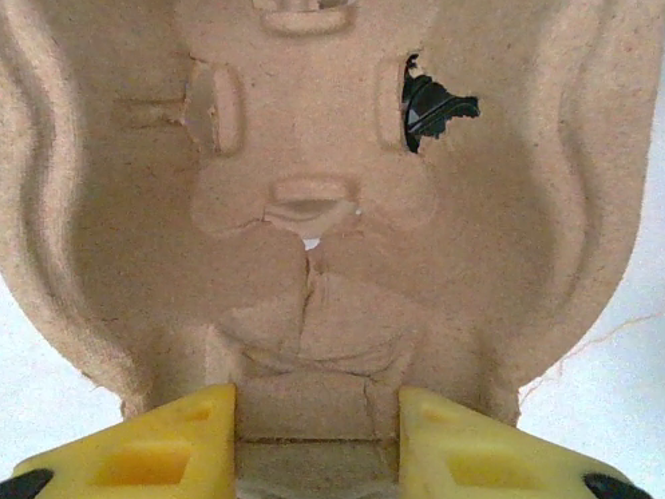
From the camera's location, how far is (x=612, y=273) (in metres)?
0.09

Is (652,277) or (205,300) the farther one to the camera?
(652,277)

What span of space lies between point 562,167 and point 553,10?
23 mm

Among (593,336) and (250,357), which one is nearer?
(250,357)

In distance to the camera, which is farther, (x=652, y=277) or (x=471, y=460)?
(x=652, y=277)

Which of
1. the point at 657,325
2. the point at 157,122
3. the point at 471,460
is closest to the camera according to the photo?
the point at 471,460

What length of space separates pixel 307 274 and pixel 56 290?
0.05 m

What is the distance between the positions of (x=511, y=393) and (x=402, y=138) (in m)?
0.06

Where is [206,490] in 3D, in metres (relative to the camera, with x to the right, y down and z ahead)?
(-0.015, 0.028, 0.061)

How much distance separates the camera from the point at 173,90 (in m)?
0.10

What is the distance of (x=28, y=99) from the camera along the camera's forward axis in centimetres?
7.2

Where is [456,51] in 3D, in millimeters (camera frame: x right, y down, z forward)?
(23, -37, 97)

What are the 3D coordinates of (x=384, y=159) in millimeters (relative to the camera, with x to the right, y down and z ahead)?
(11, -19, 114)

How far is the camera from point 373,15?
10.6cm

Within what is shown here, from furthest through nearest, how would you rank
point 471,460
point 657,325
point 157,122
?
point 657,325, point 157,122, point 471,460

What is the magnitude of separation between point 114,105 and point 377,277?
59 mm

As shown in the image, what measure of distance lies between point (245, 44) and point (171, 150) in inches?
1.08

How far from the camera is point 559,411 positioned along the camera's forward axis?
322 mm

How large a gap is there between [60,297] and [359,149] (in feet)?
0.22

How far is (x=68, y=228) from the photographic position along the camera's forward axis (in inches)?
3.13

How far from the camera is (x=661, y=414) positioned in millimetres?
319

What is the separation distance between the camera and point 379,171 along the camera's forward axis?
0.11 meters

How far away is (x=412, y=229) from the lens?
11.1 cm
